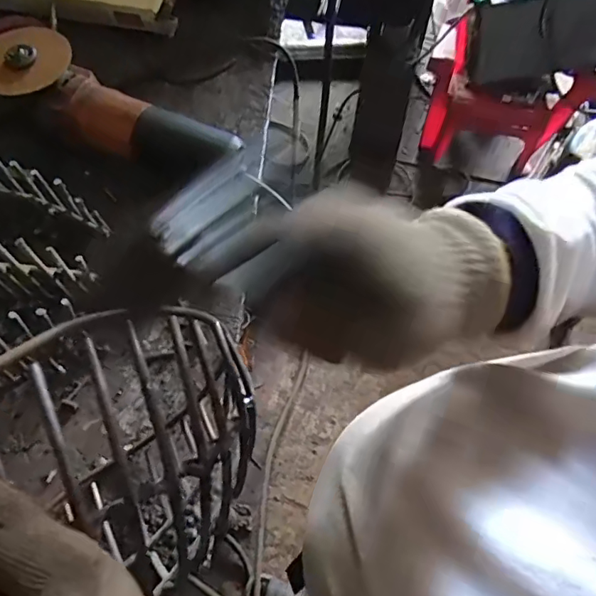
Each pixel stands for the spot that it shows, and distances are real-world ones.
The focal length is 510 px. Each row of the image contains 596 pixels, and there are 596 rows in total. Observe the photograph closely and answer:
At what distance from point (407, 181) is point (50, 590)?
5.049 feet

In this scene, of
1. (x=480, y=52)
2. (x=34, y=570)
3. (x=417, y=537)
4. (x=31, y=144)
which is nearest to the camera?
(x=34, y=570)

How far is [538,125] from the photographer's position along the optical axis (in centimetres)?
148.3

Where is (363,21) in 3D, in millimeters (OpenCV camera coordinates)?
(196, -840, 1501)

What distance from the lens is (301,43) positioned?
5.673ft

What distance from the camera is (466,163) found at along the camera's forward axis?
5.314ft

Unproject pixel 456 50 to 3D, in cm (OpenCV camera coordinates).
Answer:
(43.9, -69.4, 140.6)

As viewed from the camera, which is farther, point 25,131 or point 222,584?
point 222,584

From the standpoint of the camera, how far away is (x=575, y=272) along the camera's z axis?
0.287 meters

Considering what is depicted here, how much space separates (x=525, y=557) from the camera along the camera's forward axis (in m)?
0.206

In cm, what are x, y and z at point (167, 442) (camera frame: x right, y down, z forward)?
(-10.3, 11.1, 40.1)

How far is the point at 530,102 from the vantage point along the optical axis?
1.451 m

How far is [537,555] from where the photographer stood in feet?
0.674

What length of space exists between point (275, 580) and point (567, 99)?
1.450m

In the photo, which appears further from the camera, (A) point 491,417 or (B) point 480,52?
(B) point 480,52

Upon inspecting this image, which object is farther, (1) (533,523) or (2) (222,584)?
(2) (222,584)

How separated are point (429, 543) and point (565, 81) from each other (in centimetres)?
149.0

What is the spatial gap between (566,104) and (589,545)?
155.6 cm

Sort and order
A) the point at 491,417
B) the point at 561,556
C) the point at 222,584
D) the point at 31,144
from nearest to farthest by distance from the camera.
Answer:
the point at 561,556, the point at 491,417, the point at 31,144, the point at 222,584

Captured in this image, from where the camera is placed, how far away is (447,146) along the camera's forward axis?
1.577 metres

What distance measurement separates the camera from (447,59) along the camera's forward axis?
1.438m

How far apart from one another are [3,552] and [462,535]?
0.179 metres

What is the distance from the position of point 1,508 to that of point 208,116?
1.601 feet
